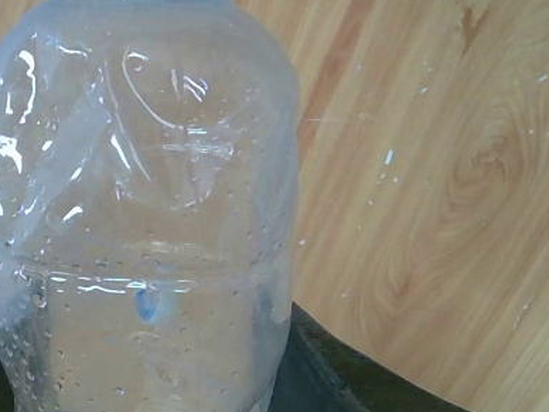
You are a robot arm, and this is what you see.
<question>How far is the spot at (113, 94) from where the picture was taken (cm)? Return JSON.</question>
<answer>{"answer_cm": 7.5}</answer>
<question>distance camera the spot at (173, 258)
Report lengths in cm. Return JSON.</question>
<answer>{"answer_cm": 7.6}</answer>
<question>Depth-wise, the spot at (61, 82) or the spot at (466, 47): which comes first? Return JSON.</question>
<answer>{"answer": "spot at (61, 82)"}</answer>
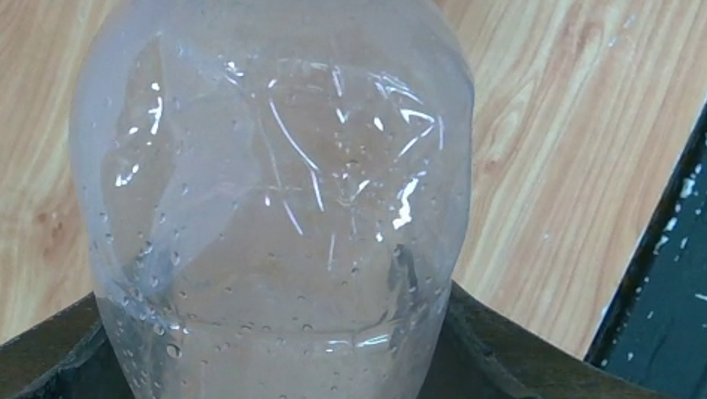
<question>How far is the spot at (334, 70) from where the picture was taken (cm)? Return JSON.</question>
<answer>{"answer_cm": 7.7}</answer>
<question>distance camera the spot at (379, 174)
Report lengths in cm. Return JSON.</question>
<answer>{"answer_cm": 7.9}</answer>
<question>Depth-wise, the spot at (558, 167) or the spot at (249, 384): which comes first? Return JSON.</question>
<answer>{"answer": "spot at (249, 384)"}</answer>
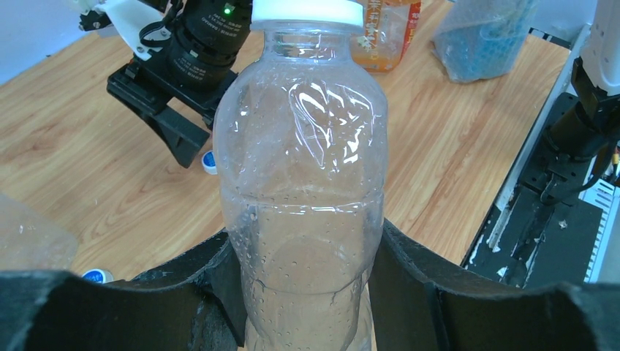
<question>How far is the spot at (391, 158) from where the picture was taken (cm)? Return JSON.</question>
<answer>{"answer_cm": 43.8}</answer>
<question>distance camera the spot at (268, 166)
Report lengths in cm. Return JSON.</question>
<answer>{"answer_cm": 7.5}</answer>
<question>Depth-wise, the spot at (537, 135) or the spot at (345, 193): which comes first? Return JSON.</question>
<answer>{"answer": "spot at (345, 193)"}</answer>
